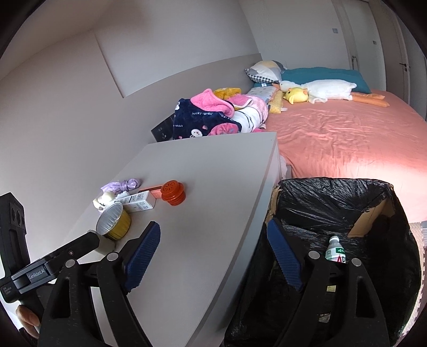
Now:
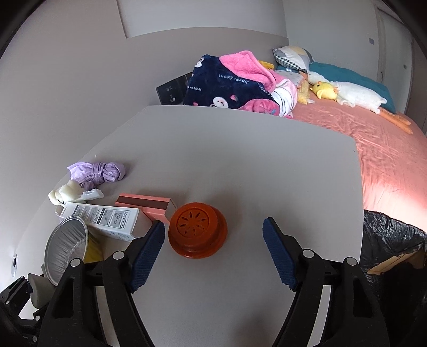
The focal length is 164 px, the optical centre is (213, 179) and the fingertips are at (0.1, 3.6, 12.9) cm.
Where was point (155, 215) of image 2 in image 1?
[156, 193]
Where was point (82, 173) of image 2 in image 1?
[113, 189]
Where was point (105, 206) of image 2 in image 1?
[132, 195]
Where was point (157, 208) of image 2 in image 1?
[157, 189]
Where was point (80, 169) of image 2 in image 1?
[111, 187]
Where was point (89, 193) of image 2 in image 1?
[121, 194]
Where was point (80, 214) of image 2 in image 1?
[119, 201]
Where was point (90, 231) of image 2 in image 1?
[124, 207]
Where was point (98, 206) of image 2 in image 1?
[128, 196]
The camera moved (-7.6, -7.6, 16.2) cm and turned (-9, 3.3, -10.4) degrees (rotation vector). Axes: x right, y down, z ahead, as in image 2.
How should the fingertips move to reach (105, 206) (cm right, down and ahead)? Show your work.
In image 1: (132, 195)
Lens distortion: too large to triangulate
Depth ≈ 13.9 cm
Right of the camera ≈ -11.1 cm
Down from the camera ≈ 2.7 cm
From the fingertips = (right, down, depth) - fingertips = (-11.1, 2.7, 13.9) - (0.1, 3.6, 12.9) = (-11.2, -0.9, 1.0) cm
Would the fingertips close on that exact spot? no
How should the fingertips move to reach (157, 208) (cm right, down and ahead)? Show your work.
In image 1: (157, 189)
Lens distortion: small
Without the rotation = (157, 189) rotated by (9, -3.3, 10.4) degrees = (147, 152)
Disparity in y = 152 - 208 = -56 px
Pixels from centre = 152 - 179 = -27 px
Depth = (focal length · move down - pixels from centre · move ahead) / disparity = (164 · (-7.6) - (-27) · 16.2) / (-56) = (-1246.4 - (-437.4)) / (-56) = -809 / (-56) = 14.4 cm
Right of the camera ≈ -5.3 cm
Down from the camera ≈ 2.7 cm
From the fingertips = (right, down, depth) - fingertips = (-5.3, 2.7, 14.4) - (0.1, 3.6, 12.9) = (-5.4, -0.9, 1.5) cm
Would the fingertips close on that exact spot? no
